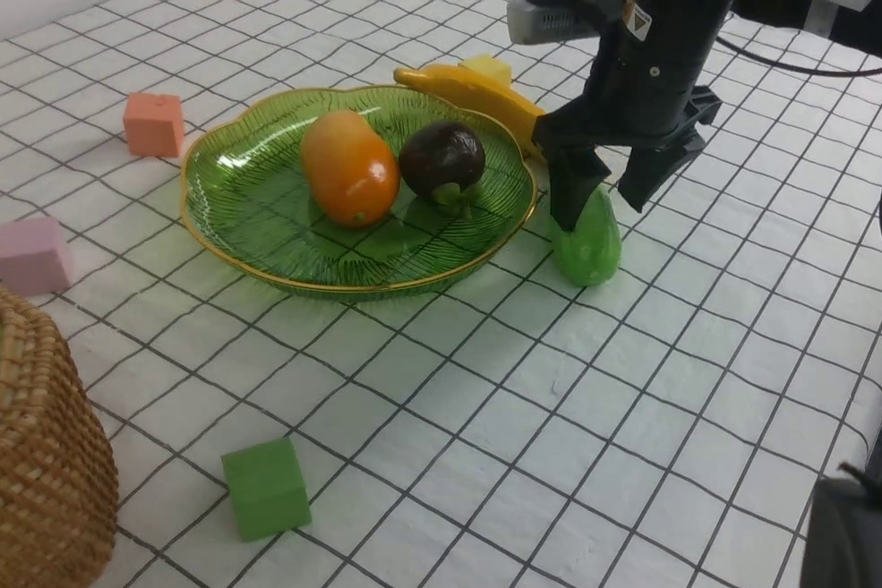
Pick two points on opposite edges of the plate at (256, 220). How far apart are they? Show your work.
True span ≈ 25.2 cm
Opposite edges: (180, 201), (536, 185)
Span in the image = √((536 − 180)² + (201 − 185)²) = 356 px
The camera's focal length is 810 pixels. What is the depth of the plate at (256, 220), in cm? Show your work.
Distance = focal length × true span ÷ span in the image = 810 × 25.2 ÷ 356 = 57.3 cm
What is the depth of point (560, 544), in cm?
44.4
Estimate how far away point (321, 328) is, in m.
0.54
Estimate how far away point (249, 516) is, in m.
0.41
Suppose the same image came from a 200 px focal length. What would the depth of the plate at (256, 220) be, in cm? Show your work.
Distance = focal length × true span ÷ span in the image = 200 × 25.2 ÷ 356 = 14.2 cm
